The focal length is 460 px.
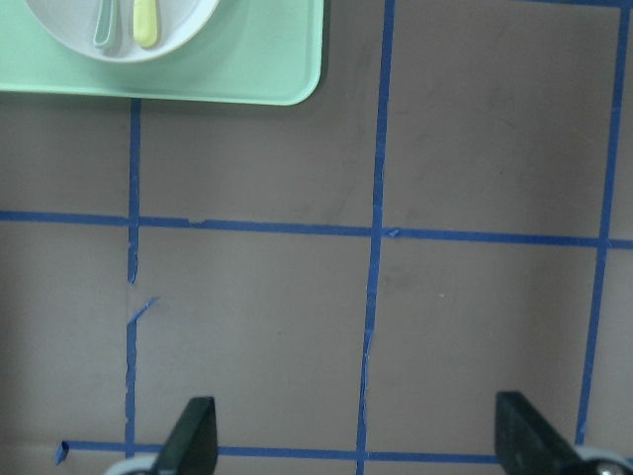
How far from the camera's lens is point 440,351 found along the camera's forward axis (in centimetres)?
48.3

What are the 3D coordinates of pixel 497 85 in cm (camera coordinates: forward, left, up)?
(45.2, -17.7, 15.2)

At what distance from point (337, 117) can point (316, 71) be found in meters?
0.047

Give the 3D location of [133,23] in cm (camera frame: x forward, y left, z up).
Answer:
(43.5, 17.5, 20.5)

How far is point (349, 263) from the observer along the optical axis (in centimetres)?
46.8

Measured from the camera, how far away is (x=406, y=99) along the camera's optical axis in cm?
45.1

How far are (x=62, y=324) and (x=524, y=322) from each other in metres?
0.476

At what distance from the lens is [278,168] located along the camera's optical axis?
0.455 metres

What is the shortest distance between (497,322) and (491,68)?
0.842 feet

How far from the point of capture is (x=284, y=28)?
0.440 metres

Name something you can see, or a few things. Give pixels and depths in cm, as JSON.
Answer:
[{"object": "fork", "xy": [145, 25], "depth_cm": 42.9}, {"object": "plate", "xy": [183, 19], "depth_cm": 43.5}]

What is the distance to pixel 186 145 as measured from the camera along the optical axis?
449 millimetres

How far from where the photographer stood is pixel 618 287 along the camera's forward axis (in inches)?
18.92

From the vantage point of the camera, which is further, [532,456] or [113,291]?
[113,291]

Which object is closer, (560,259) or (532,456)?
(532,456)

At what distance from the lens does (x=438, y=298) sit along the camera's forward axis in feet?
1.561

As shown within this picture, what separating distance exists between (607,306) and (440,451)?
0.236 metres

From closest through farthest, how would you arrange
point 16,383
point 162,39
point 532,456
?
point 532,456 < point 162,39 < point 16,383
